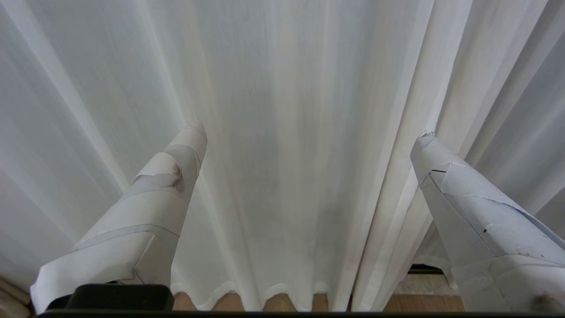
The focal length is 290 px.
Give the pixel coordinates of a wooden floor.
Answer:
(423,304)

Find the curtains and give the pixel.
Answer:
[287, 66]

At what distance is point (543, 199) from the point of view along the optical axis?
703 mm
